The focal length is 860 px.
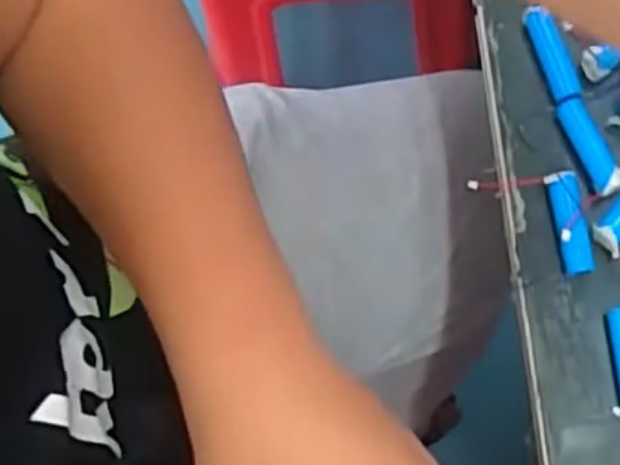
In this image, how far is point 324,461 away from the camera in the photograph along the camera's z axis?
0.992 ft

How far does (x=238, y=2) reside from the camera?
879 millimetres

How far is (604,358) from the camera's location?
396 millimetres

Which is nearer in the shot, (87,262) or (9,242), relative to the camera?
(9,242)

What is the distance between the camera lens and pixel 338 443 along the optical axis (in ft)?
1.002

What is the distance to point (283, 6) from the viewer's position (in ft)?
2.968

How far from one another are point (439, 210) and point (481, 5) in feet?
0.498

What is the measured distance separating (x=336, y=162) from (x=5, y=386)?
26.9 centimetres

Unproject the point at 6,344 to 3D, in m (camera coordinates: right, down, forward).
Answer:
(-0.113, 0.043, 0.350)

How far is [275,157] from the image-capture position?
0.565m

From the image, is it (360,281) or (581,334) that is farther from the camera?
(360,281)

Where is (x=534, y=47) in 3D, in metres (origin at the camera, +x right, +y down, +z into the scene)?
(0.114, -0.094, 0.423)

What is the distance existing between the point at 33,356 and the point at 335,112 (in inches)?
11.60

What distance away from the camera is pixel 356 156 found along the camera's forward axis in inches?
21.92

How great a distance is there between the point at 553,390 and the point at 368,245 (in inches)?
7.44

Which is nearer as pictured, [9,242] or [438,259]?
[9,242]

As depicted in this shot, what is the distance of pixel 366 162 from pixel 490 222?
0.099 metres

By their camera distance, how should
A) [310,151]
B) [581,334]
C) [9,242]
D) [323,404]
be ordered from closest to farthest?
[323,404] < [9,242] < [581,334] < [310,151]

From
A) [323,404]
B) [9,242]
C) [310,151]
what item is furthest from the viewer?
[310,151]

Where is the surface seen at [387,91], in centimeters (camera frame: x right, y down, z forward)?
(5.6, -9.9, 60.6)

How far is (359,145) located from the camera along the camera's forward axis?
56.2cm

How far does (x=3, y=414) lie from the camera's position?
0.347 metres

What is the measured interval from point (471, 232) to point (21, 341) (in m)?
0.325
